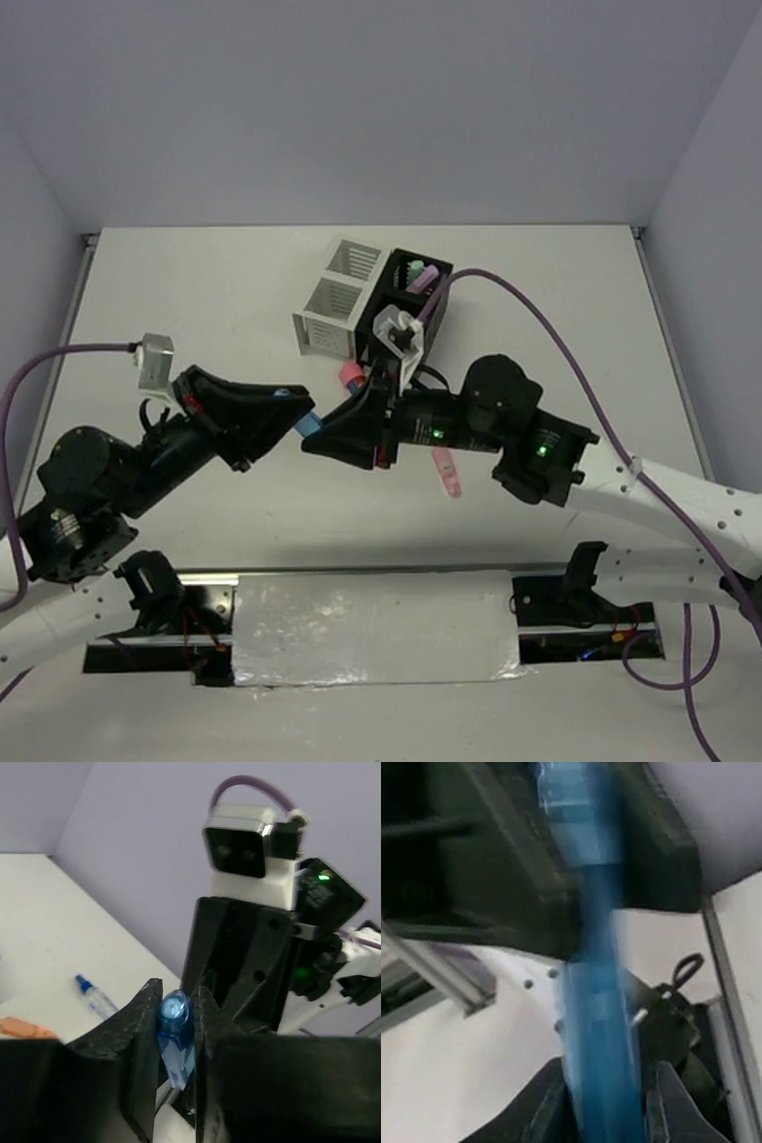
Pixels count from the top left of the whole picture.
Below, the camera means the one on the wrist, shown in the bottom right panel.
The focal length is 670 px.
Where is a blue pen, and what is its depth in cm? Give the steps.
Location: (592, 1011)
Opposite edges: (560, 982), (626, 975)
Span in pixels = sqrt((626 - 560)^2 + (982 - 975)^2) = 66 px
Actual span: about 1.2 cm
Depth = focal length * actual span / span in pixels = 670 * 1.2 / 66 = 12.2 cm
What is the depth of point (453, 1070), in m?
0.757
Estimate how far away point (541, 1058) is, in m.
0.688
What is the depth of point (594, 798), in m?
0.113
